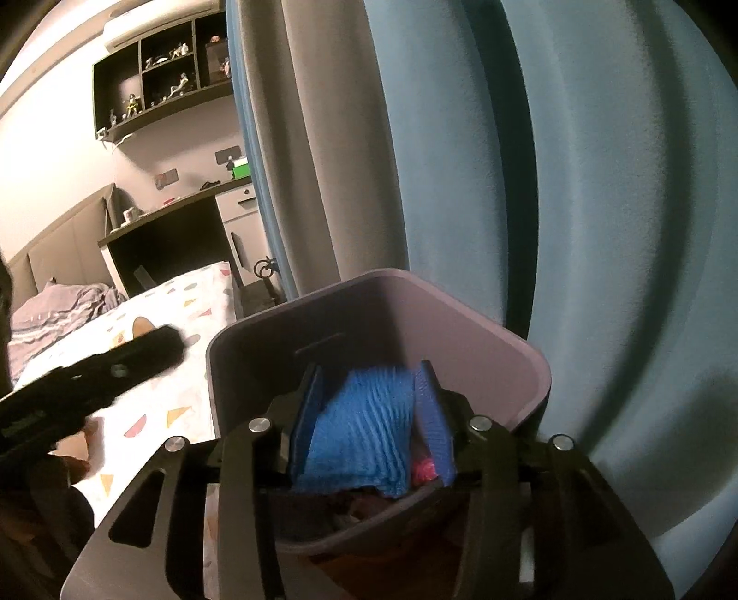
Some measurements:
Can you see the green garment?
no

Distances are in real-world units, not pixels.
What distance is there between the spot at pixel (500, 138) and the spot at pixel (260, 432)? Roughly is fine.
~9 inches

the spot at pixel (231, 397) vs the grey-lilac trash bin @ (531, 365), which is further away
the spot at pixel (231, 397)

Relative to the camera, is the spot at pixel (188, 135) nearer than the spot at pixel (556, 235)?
no

